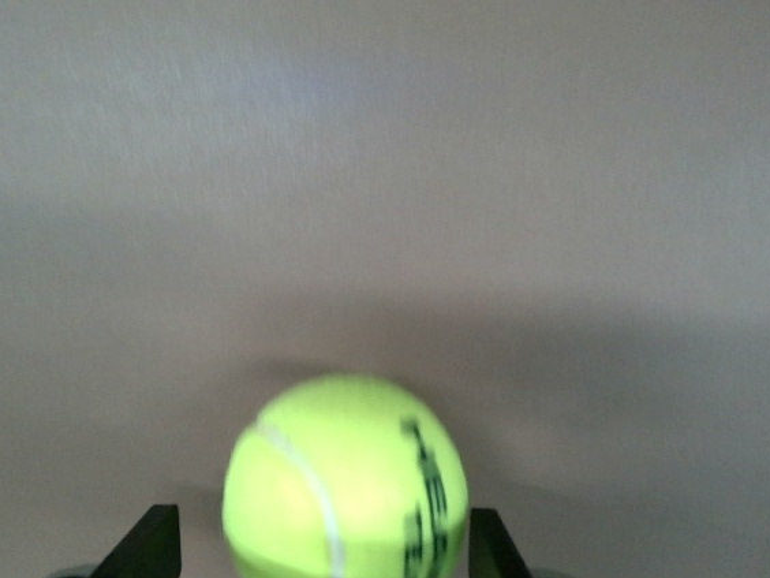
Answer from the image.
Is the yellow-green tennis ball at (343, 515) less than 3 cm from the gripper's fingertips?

No

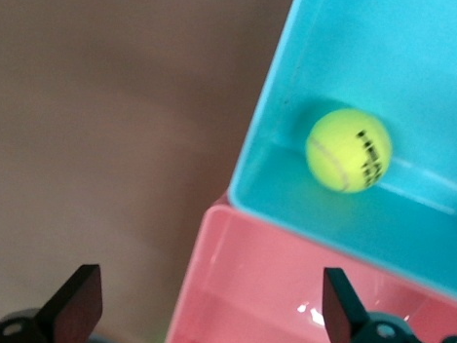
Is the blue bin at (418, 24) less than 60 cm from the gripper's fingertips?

Yes

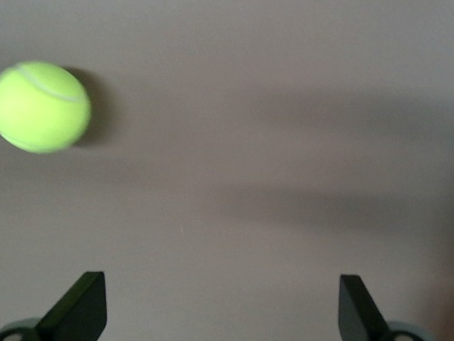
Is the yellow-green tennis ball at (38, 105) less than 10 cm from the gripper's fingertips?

No

